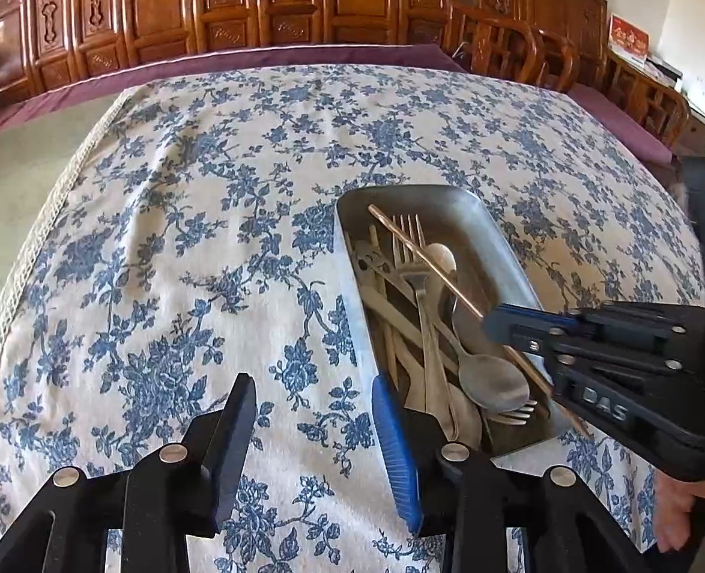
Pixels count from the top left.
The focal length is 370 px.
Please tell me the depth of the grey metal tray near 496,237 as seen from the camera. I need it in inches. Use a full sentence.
In camera coordinates, the grey metal tray near 496,237 has a depth of 10.5 in.
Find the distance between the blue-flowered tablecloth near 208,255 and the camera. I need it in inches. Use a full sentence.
The blue-flowered tablecloth near 208,255 appears at a camera distance of 11.7 in.
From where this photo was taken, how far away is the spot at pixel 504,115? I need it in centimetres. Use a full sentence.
The camera is separated from the spot at pixel 504,115 by 54.6 cm.
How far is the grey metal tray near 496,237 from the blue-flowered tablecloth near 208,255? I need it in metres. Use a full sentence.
The real-world distance between the grey metal tray near 496,237 and the blue-flowered tablecloth near 208,255 is approximately 0.235 m.
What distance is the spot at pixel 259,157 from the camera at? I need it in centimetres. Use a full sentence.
The spot at pixel 259,157 lies at roughly 38.7 cm from the camera.
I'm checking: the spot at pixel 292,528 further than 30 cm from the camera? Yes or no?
no
